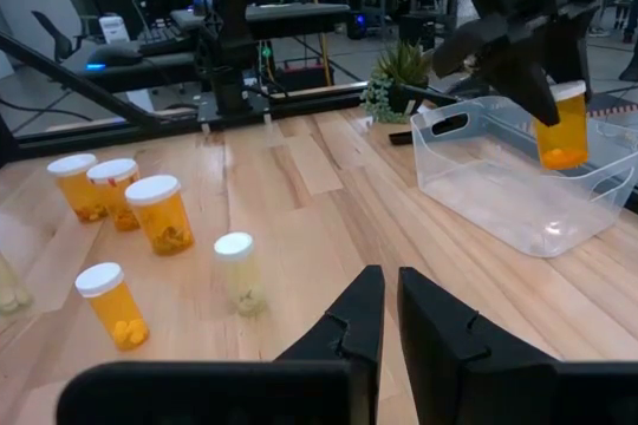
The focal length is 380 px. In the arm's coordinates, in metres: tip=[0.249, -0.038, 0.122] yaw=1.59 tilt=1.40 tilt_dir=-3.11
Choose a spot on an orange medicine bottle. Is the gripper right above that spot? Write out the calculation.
Orange medicine bottle: pixel (562, 128)
Going straight down, the gripper lands: below the picture
Offset right in the picture ≈ 0.167 m
Offset up in the picture ≈ 0.240 m
Picture right, in the arm's axes = (cos(yaw), sin(yaw)) = (cos(1.59), sin(1.59)) = (-0.019, 1.000)
Picture up, in the arm's axes = (-sin(yaw), cos(yaw)) = (-1.000, -0.019)
Move = offset right × picture right + offset up × picture up = 0.167 × (-0.019, 1.000) + 0.240 × (-1.000, -0.019) = (-0.243, 0.162) m
Target = tip + move = (0.249, -0.038) + (-0.243, 0.162) = (0.006, 0.124) m
Distance to move = √((-0.243)² + 0.162²) = 0.292 m
Lined up (within 0.02 m)? 0.292 ≥ 0.02, so no
